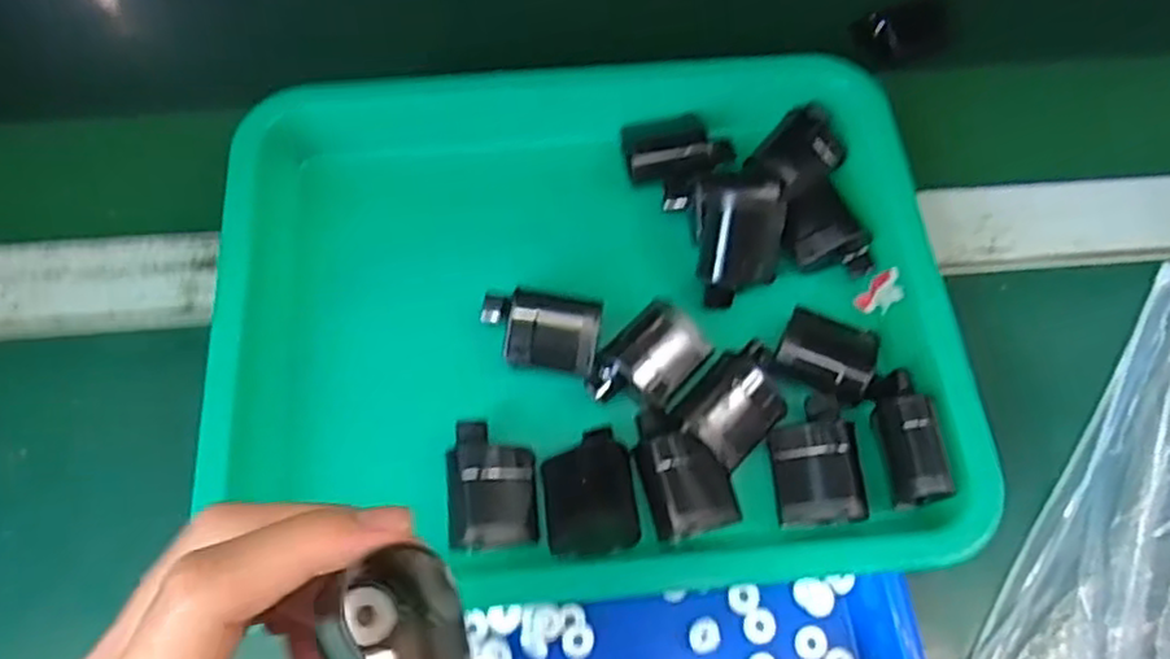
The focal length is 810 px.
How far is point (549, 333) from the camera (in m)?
0.364
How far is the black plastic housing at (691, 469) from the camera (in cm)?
35.1
